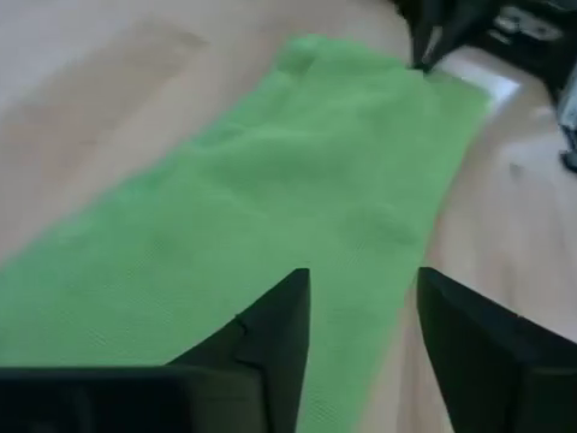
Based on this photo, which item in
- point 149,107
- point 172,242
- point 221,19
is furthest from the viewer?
point 221,19

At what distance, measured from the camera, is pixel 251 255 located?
0.20m

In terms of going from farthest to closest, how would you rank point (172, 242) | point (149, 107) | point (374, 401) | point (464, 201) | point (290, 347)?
point (464, 201) → point (149, 107) → point (172, 242) → point (374, 401) → point (290, 347)

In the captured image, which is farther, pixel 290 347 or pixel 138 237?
pixel 138 237

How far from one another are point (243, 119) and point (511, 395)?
234mm

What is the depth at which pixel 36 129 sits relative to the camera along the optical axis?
0.22 meters

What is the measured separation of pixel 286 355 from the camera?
0.246 feet

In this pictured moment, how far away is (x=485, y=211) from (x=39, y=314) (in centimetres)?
28.7

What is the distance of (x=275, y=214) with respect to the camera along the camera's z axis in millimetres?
222

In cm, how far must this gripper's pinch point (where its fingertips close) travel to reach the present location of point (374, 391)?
9.6

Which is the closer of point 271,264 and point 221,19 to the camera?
point 271,264

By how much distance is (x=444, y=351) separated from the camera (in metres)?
0.09

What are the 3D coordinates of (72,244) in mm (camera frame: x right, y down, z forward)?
(-95, 13, 183)

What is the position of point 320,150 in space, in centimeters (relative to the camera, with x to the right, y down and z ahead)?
(2.1, -4.2, 24.9)

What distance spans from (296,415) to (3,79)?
244 mm

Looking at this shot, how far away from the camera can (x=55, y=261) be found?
176 mm

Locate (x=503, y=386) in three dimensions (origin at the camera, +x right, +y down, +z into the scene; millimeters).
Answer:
(36, 29, 61)

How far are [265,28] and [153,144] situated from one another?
19.3 cm

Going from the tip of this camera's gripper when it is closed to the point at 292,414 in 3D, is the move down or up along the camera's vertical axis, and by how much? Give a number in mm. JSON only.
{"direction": "down", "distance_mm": 23}

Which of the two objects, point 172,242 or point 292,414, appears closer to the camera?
point 292,414

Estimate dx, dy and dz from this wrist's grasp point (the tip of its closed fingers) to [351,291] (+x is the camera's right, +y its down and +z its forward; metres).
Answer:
(0.012, 0.020, 0.097)

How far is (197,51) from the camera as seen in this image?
0.999ft

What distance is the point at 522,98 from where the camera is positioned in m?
0.47

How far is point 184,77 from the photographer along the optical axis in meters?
0.28

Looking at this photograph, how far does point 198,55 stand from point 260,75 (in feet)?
0.15

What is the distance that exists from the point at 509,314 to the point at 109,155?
0.21 meters

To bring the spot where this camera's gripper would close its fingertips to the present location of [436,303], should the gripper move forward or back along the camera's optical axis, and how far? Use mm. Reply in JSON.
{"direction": "back", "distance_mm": 20}
